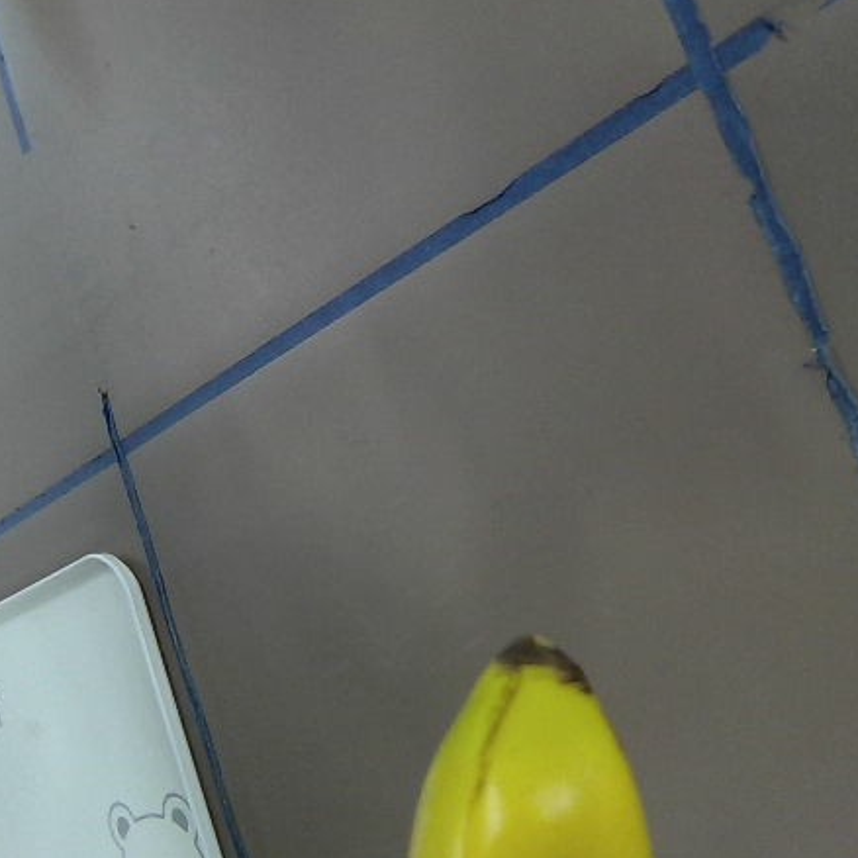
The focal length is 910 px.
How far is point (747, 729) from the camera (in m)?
0.33
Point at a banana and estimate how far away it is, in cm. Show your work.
Position in the image: (529, 819)
Endpoints: (428, 774), (631, 774)
Size in pixels = 631 - 428 = 203 px
Real size ~ 3.0 cm
Depth = focal length * real size / size in pixels = 910 * 3.0 / 203 = 13.4 cm
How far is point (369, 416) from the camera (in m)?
0.43
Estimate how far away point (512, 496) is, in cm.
38.6
